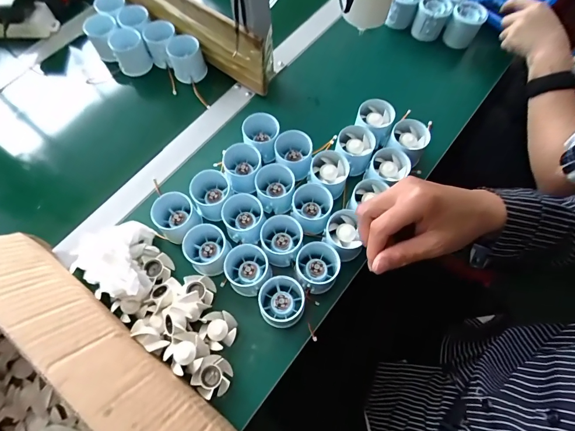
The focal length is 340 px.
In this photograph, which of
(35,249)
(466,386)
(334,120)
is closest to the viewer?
(35,249)

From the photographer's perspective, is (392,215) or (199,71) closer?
(392,215)

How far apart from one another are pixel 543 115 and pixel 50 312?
0.695 meters

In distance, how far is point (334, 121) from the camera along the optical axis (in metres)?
0.860

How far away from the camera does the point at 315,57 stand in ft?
2.322

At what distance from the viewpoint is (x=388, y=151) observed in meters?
0.468

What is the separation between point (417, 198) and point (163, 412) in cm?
30.4

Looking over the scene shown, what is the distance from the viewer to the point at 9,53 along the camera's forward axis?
62.5 centimetres

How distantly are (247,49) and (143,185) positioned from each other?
249 mm

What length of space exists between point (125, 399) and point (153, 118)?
555 millimetres

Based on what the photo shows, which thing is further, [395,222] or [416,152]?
[416,152]

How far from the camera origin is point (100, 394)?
0.302 m

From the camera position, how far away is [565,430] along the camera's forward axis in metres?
0.370

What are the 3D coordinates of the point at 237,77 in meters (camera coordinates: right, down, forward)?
(-0.083, -0.227, 0.564)

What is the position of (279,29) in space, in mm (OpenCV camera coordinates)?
(-28, -628, 1152)

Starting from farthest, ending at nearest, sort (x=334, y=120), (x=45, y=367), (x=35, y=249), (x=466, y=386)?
(x=334, y=120)
(x=466, y=386)
(x=35, y=249)
(x=45, y=367)

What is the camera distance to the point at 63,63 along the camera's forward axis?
710 millimetres

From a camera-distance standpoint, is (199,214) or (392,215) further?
(199,214)

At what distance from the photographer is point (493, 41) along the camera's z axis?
597 millimetres

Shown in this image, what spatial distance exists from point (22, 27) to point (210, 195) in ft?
1.630

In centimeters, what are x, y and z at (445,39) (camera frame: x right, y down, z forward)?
(27.9, -31.2, 60.5)

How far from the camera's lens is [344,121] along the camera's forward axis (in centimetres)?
86.3

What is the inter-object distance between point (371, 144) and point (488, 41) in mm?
344
